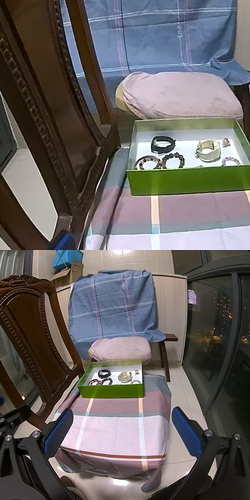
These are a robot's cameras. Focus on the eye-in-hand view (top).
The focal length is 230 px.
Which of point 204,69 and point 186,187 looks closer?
point 186,187

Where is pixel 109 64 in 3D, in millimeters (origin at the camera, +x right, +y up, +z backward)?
(-86, 306, -1167)

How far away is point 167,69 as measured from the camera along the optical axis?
1157mm

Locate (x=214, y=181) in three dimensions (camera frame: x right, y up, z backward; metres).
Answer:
(0.183, -0.112, -0.443)

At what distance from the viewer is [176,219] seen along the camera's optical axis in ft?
1.36

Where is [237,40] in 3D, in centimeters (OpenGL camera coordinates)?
(59.4, 49.4, -113.9)

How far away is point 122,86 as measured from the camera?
2.656 ft

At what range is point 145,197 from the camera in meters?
0.48

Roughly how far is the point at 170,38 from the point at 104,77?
404mm

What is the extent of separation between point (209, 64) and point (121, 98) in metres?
0.65

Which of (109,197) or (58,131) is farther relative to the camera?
(109,197)

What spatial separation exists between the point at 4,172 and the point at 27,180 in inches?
8.60

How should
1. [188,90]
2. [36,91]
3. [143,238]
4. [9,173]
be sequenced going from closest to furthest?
1. [36,91]
2. [143,238]
3. [188,90]
4. [9,173]

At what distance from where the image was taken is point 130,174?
1.499 feet

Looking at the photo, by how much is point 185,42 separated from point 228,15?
0.28 meters

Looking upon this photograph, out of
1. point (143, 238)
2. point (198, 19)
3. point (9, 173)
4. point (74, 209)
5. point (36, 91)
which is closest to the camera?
point (36, 91)

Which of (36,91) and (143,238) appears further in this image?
(143,238)

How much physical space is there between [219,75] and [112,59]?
1.759ft

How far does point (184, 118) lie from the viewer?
2.003 feet

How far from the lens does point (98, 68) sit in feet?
1.74

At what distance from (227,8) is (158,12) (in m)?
0.36

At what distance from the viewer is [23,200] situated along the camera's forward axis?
42.70 inches

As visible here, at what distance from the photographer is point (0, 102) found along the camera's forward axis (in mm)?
1283
